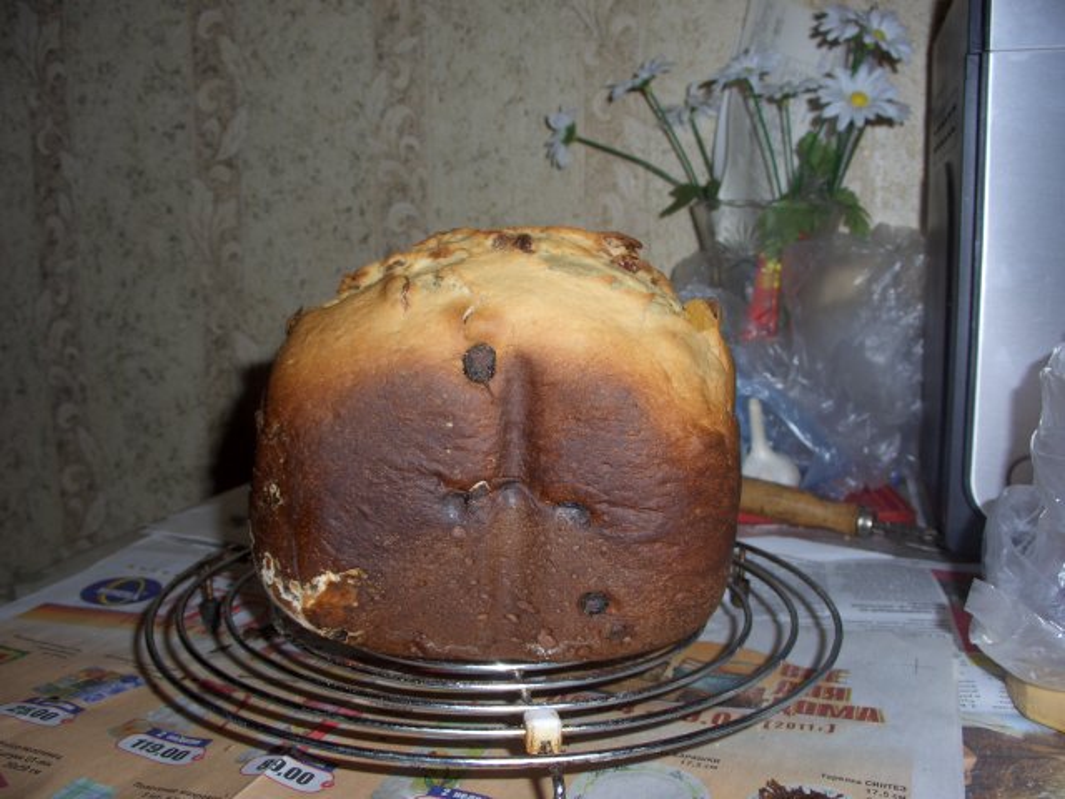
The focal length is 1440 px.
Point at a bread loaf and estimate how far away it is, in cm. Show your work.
Position in the image: (501, 455)
Opposite edges: (252, 488), (734, 421)
Span in the image = sqrt((734 - 252)^2 + (488 - 421)^2) = 487 px
True span ≈ 17.8 cm
Depth = focal length * true span / span in the image = 1440 * 17.8 / 487 = 52.6 cm
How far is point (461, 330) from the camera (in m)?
0.523
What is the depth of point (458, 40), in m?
0.890
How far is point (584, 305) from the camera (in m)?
0.528
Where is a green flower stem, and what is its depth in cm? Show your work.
Position in the image: (629, 158)
Opposite edges: (574, 137), (683, 183)
Span in the image = sqrt((683 - 574)^2 + (183 - 137)^2) = 118 px
True span ≈ 7.1 cm
Depth = focal length * true span / span in the image = 1440 * 7.1 / 118 = 86.6 cm
